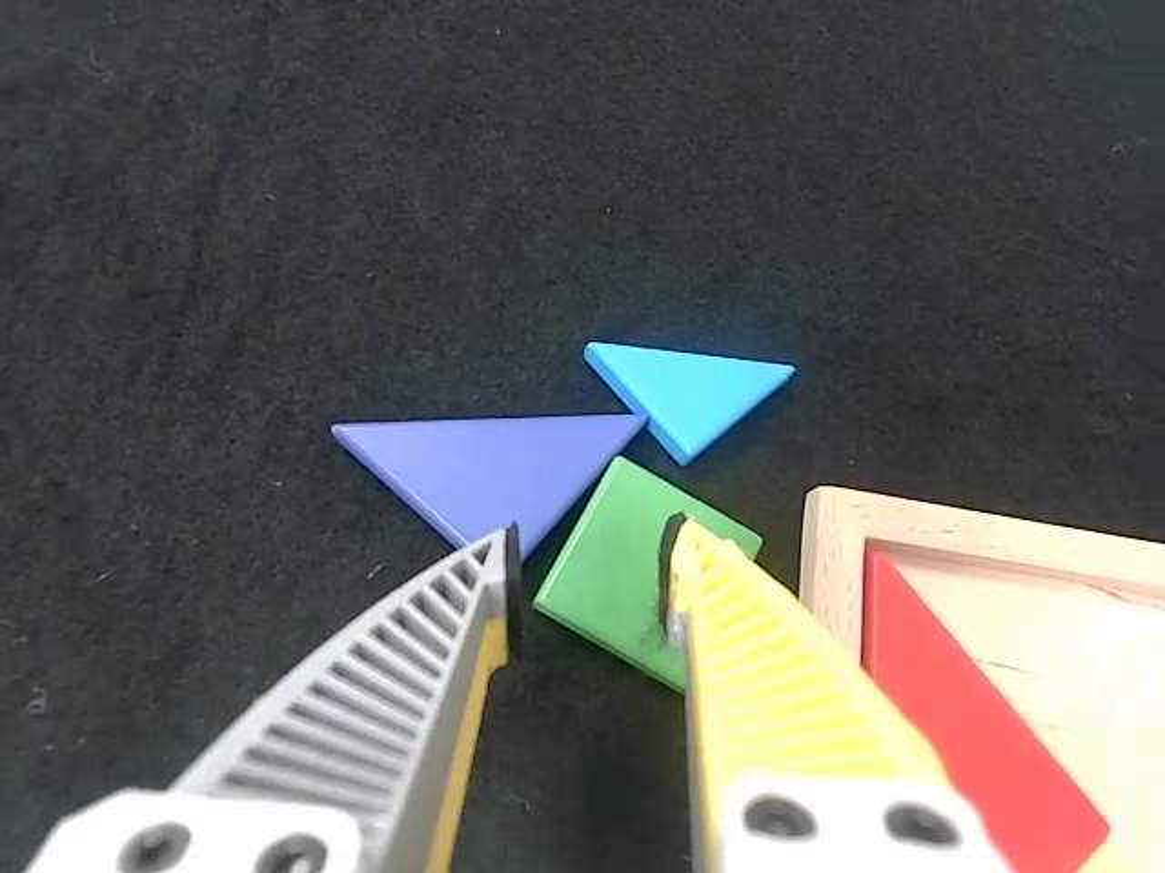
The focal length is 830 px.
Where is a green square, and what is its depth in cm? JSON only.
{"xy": [627, 517], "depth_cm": 16.7}
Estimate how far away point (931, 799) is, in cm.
7.8
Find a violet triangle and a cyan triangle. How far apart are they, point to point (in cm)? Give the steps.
Violet triangle: at (492, 466), depth ≈ 17.0 cm
Cyan triangle: at (701, 388), depth ≈ 18.3 cm
Offset across the image ≈ 4.8 cm
Depth offset = 18.3 - 17.0 = 1.3 cm
Distance = sqrt(offset across the image^2 + depth offset^2) = sqrt(4.8^2 + 1.3^2) = 5.0 cm
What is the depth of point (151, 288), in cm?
18.6
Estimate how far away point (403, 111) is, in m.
0.209
